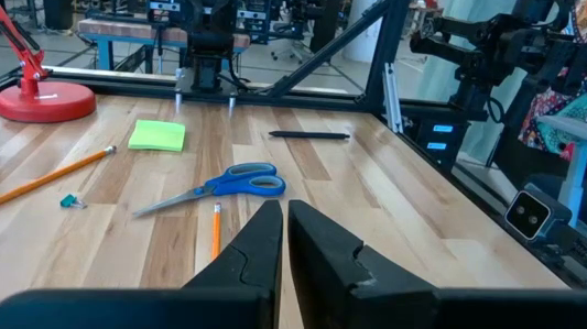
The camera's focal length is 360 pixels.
**Is the scissors at [249, 178] to the gripper's left or to its right? Tell me briefly.**
Confirmed: left.

**whats the distance to the orange pencil at [109, 151] from the gripper fingers
Tell me briefly.**
About 0.435 meters.

**How far must the jaws travel forward to reach the level of the scissors at [249, 178]? Tell me briefly.**
Around 0.316 meters to go.

